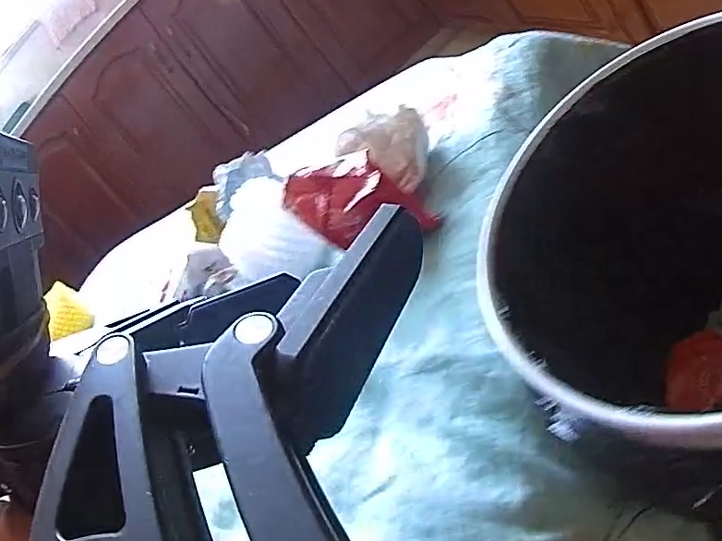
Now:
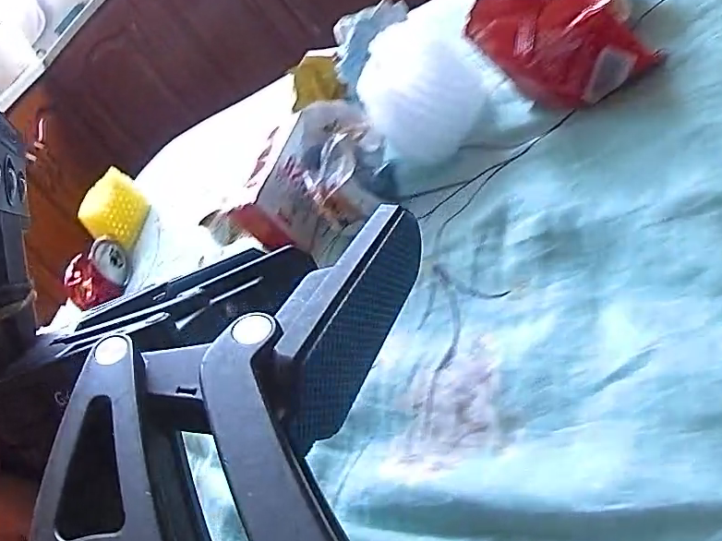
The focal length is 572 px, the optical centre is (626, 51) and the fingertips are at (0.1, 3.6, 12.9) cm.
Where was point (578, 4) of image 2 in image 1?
[356, 185]
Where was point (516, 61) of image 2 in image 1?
[321, 230]
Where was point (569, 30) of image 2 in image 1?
[349, 208]
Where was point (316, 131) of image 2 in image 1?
[199, 271]
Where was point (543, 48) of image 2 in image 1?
[336, 221]
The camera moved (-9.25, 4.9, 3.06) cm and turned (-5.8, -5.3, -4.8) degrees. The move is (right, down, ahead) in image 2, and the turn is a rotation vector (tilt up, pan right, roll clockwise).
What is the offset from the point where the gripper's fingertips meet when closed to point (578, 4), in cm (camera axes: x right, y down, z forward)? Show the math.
Match in image 1: (356, 185)
Lens distortion: too large to triangulate
Estimated depth ≈ 24.3 cm
Right of the camera = (x − centre x) × depth / focal length = (578 − 626) × 24.3 / 572 = -2.0 cm
Down from the camera = (y − centre y) × depth / focal length = (4 − 51) × 24.3 / 572 = -2.0 cm
Offset = (right, down, depth) − fingertips = (-2.0, -2.0, 24.3) − (0.1, 3.6, 12.9) = (-2.1, -5.6, 11.4) cm
Would closing now pinch that exact spot? no
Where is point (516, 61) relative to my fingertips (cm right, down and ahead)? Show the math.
Match in image 1: (321, 230)
Lens distortion: too large to triangulate
Estimated depth ≈ 24.8 cm
Right of the camera = (x − centre x) × depth / focal length = (516 − 626) × 24.8 / 572 = -4.8 cm
Down from the camera = (y − centre y) × depth / focal length = (61 − 51) × 24.8 / 572 = 0.4 cm
Offset = (right, down, depth) − fingertips = (-4.8, 0.4, 24.8) − (0.1, 3.6, 12.9) = (-4.9, -3.2, 11.9) cm
Would closing now pinch that exact spot? no
